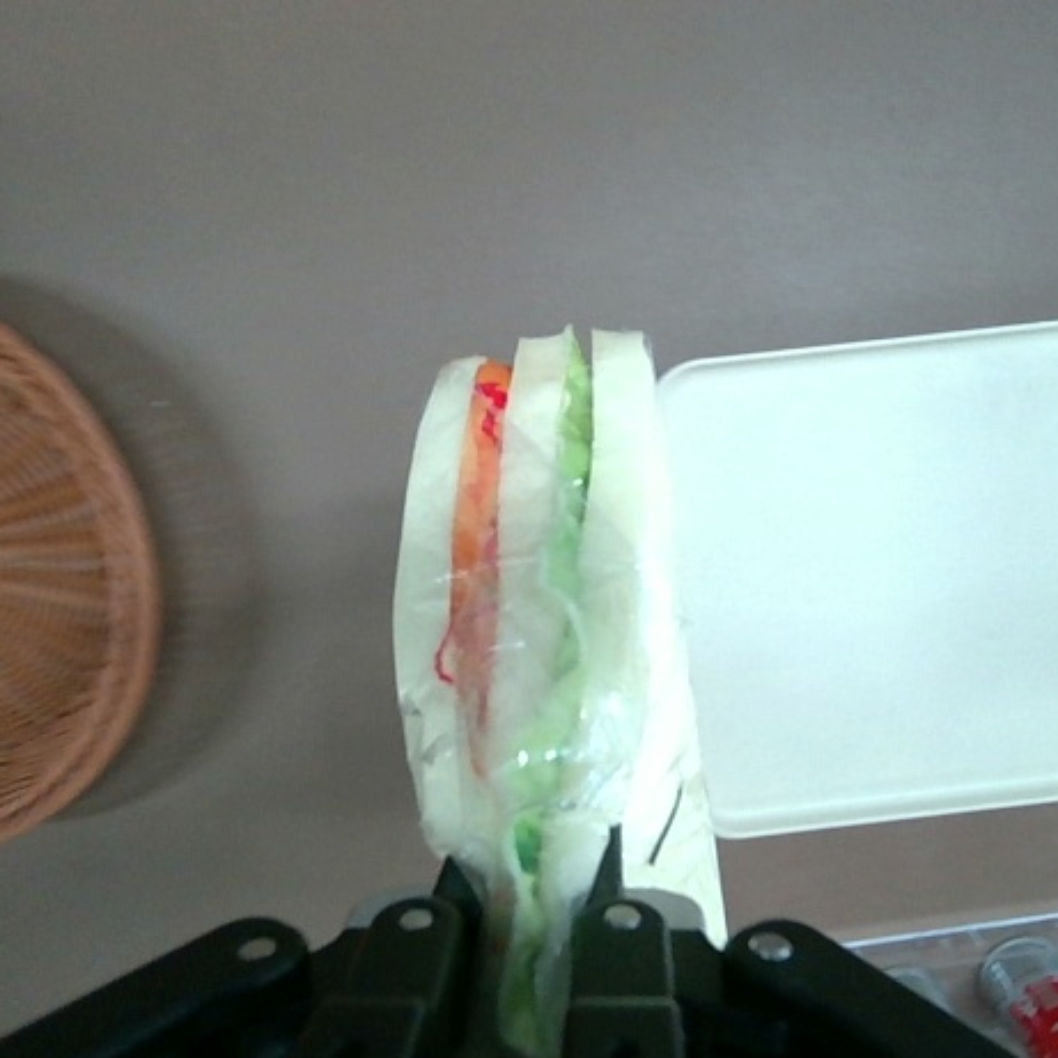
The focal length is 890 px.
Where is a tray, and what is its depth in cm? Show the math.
Position in the image: (997, 577)
Edge pixels: (996, 329), (1049, 801)
Size in the image = √((1049 - 996)² + (801 - 329)²) = 475 px
Actual size ≈ 26.7 cm
Distance = focal length · actual size / size in the image = 890 · 26.7 / 475 = 50.0 cm
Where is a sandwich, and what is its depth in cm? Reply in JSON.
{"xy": [542, 646], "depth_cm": 13.7}
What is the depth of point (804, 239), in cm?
45.2
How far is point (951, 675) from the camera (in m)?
0.494
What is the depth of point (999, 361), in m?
0.464
